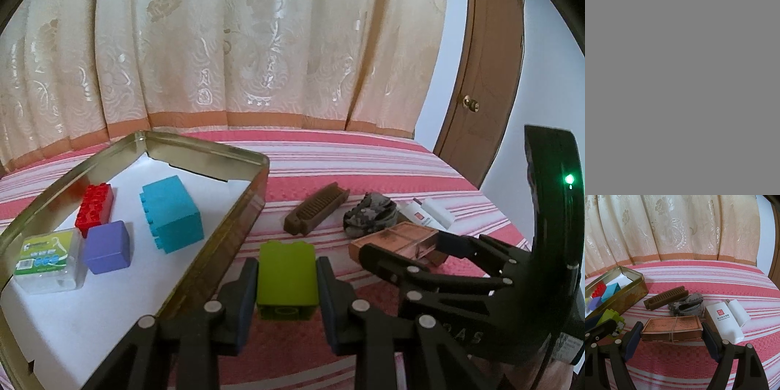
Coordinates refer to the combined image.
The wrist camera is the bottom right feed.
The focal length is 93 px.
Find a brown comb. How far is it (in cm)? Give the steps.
Pixel: (665, 298)
Opposite edges: (645, 306), (686, 290)
Size in the image = √((686 - 645)² + (306 - 290)²) = 44 px
Real size ≈ 9.6 cm
Depth = focal length × real size / size in the image = 93 × 9.6 / 44 = 20.3 cm
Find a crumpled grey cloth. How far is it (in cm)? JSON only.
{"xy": [686, 306], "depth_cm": 14.4}
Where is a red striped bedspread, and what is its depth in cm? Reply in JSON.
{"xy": [700, 360], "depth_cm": 10.7}
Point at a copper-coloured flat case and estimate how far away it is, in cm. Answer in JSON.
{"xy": [672, 328], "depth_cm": 9.8}
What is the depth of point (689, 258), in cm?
38.6
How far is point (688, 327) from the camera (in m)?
0.098
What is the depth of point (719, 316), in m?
0.129
